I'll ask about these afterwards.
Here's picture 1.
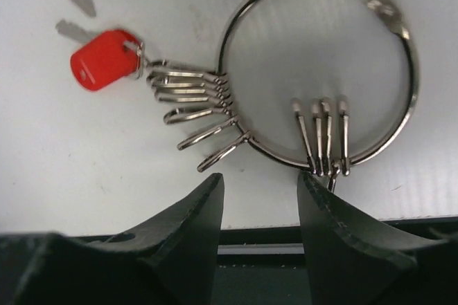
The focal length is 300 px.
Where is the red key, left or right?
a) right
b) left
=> b)
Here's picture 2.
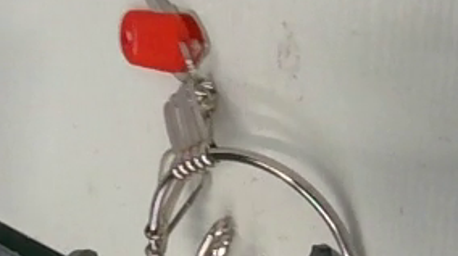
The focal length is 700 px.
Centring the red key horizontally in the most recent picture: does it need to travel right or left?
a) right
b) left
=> a)
